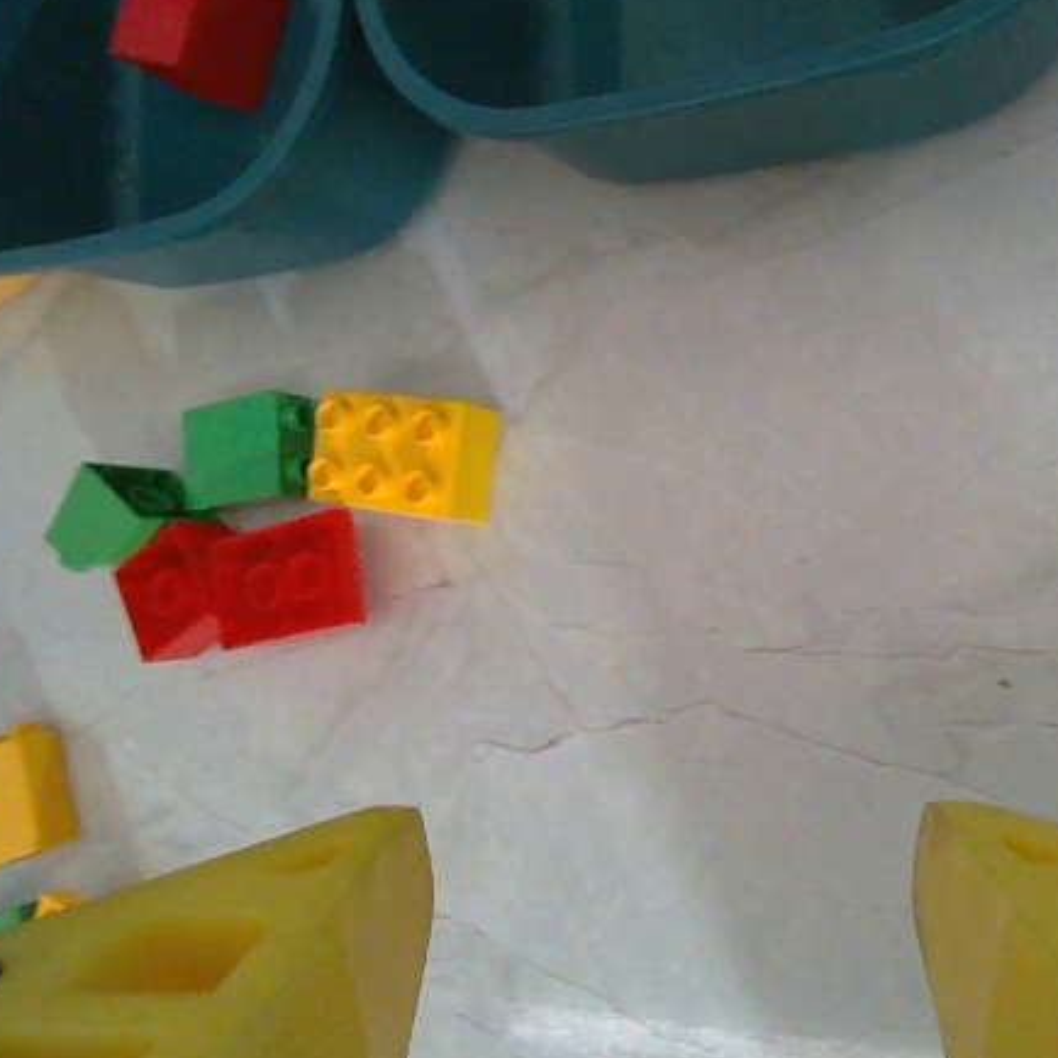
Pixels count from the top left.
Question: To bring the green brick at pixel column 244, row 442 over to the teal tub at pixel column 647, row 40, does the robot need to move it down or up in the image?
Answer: up

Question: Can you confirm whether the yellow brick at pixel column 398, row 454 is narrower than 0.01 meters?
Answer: No.

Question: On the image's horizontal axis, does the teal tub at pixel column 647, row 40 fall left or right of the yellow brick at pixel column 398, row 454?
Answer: right

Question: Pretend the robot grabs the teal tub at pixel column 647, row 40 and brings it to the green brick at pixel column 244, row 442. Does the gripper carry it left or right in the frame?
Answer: left

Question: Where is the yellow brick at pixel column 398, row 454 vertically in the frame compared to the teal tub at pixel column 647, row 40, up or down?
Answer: down

